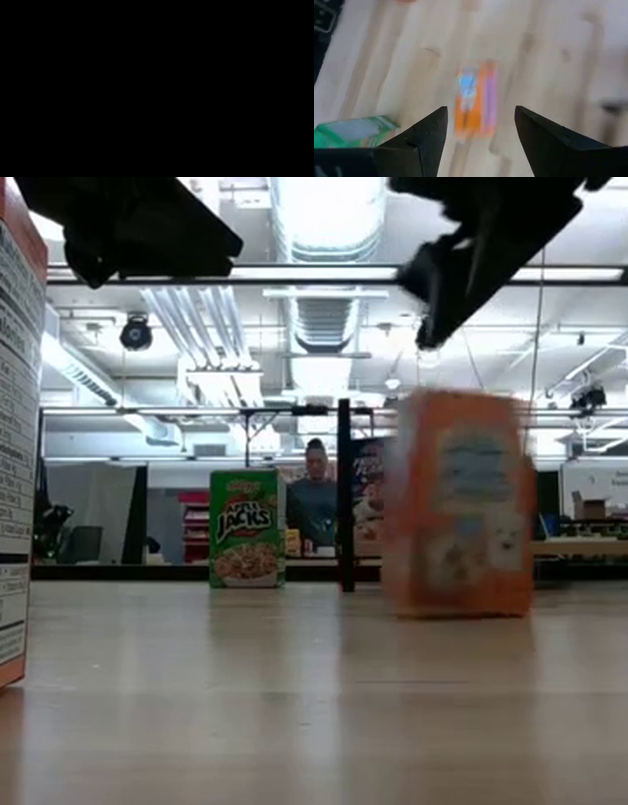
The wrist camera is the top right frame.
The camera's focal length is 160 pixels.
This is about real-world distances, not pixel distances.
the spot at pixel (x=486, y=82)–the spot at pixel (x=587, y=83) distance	17.1 centimetres
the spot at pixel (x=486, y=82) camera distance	28.6 centimetres
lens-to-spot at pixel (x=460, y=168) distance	27.6 centimetres
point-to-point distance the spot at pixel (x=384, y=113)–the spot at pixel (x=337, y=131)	11.3 centimetres
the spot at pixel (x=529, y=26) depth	28.9 centimetres
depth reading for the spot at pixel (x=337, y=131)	18.5 centimetres
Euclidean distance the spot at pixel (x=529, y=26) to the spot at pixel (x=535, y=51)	4.7 centimetres
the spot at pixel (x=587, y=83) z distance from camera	27.0 centimetres
